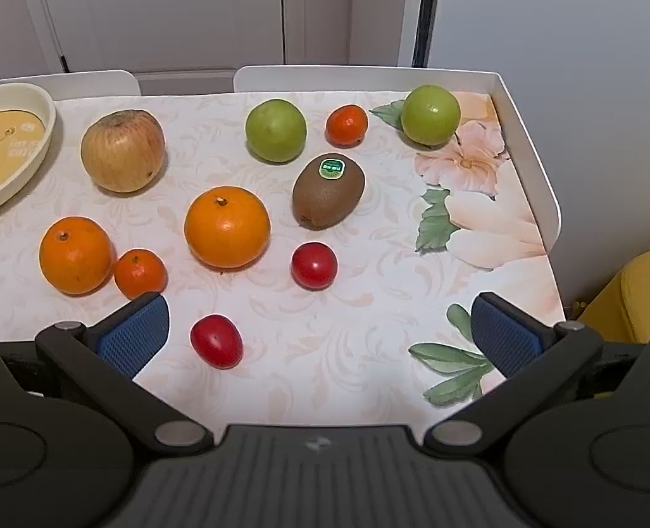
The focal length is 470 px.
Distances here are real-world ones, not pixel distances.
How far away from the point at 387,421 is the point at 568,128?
527 mm

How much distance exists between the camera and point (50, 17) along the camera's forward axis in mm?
1168

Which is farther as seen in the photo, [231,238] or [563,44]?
[563,44]

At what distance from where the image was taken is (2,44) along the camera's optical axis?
104.0 cm

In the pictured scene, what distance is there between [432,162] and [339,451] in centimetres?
39.0

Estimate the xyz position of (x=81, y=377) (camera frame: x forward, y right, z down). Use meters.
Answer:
(0.072, -0.041, 0.021)

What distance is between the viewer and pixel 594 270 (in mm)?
947

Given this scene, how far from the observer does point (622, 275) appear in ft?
2.44

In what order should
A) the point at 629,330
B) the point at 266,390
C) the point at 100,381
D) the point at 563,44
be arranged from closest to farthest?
1. the point at 100,381
2. the point at 266,390
3. the point at 563,44
4. the point at 629,330

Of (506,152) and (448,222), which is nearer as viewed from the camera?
(448,222)

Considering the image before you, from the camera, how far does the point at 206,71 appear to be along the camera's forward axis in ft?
4.58

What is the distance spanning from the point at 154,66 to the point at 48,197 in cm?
118.5

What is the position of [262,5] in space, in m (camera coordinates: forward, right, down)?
(1.203, -0.181, -0.738)

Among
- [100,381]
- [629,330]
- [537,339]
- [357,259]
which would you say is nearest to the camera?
[100,381]

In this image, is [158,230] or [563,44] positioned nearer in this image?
[158,230]

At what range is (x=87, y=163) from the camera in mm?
348

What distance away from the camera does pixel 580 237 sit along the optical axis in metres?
0.83

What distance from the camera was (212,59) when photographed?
1.36 meters

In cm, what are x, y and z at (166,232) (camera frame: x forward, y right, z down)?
(36.6, -12.8, -2.4)

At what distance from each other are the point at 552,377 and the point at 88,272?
1.036 feet

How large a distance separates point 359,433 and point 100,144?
0.35 metres

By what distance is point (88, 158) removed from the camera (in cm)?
34.5

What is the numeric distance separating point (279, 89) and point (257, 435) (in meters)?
0.45
